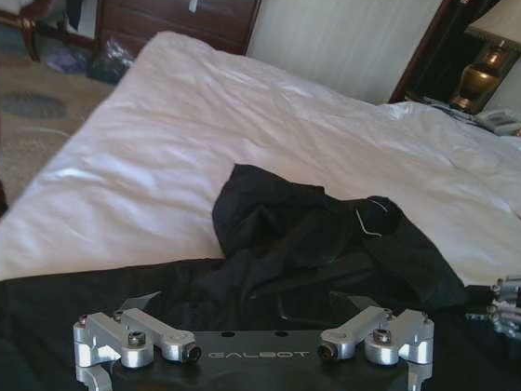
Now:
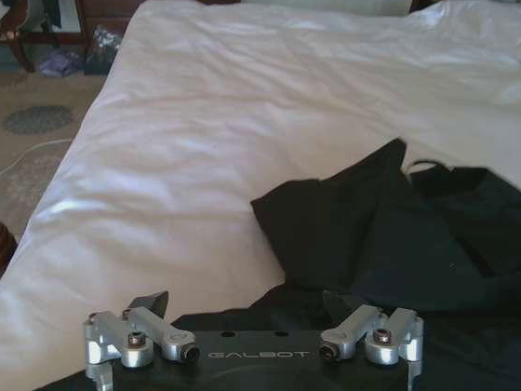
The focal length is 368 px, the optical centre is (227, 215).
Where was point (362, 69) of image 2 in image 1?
[329, 135]
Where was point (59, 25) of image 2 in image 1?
[75, 27]
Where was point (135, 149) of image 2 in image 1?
[133, 146]
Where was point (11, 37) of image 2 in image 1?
[27, 25]
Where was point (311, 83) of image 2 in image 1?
[285, 134]
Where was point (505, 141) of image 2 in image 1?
[418, 214]
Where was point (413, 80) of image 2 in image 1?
[366, 154]
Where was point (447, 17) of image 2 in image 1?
[409, 114]
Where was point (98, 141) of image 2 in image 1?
[104, 132]
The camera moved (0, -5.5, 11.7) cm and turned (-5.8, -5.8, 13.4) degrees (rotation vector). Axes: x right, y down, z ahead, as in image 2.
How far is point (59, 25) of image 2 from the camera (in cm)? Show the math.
In image 1: (75, 27)
Lens distortion: small
Without the rotation = (75, 27) rotated by (5.8, 5.8, -13.4) degrees = (67, 25)
Disparity in x = 67 − 59 = 8 px, too small to triangulate
Depth by eye ≈ 234.9 cm
